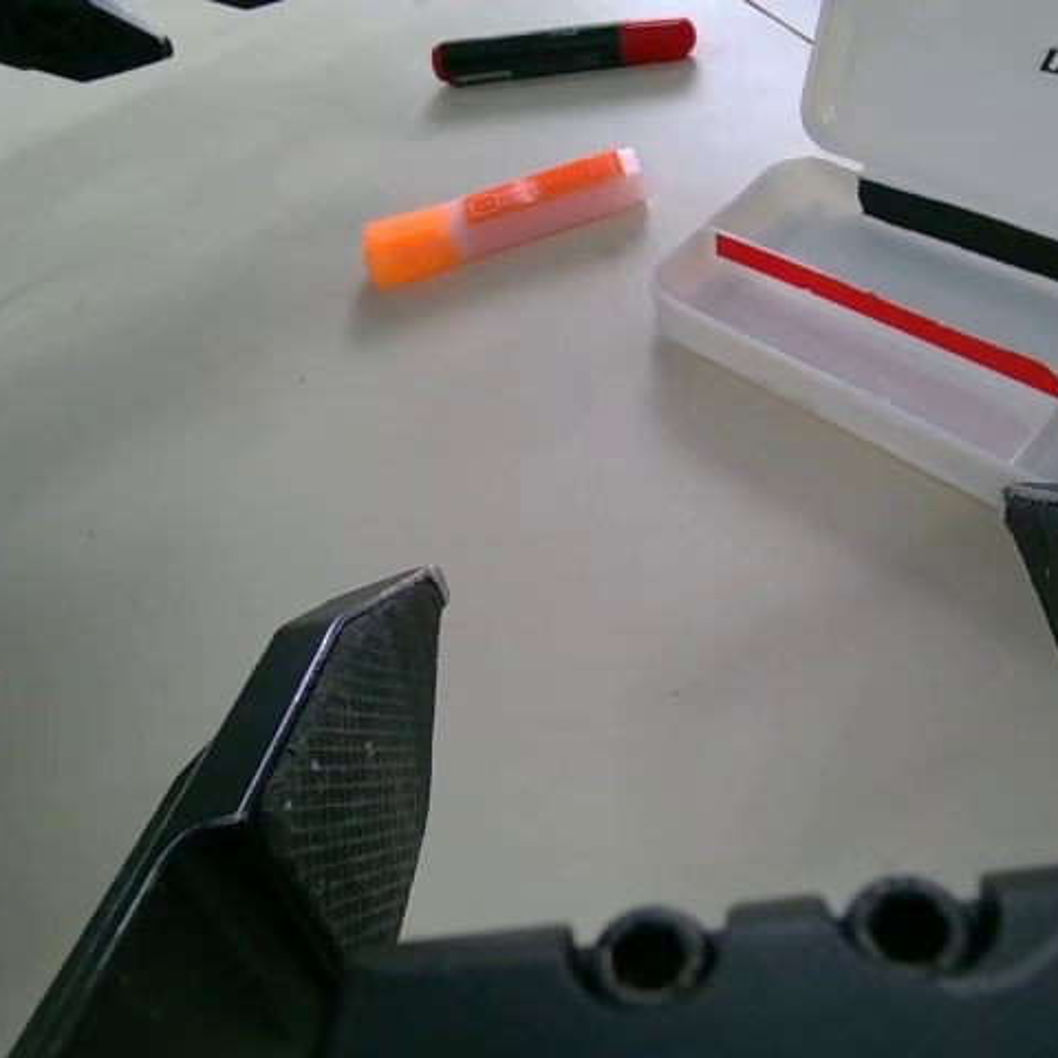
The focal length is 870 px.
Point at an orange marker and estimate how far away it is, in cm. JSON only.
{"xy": [510, 210], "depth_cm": 32.5}
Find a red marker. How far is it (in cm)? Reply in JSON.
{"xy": [563, 47], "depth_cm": 39.2}
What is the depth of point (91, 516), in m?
0.282
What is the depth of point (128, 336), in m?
0.333
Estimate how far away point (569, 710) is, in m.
0.220
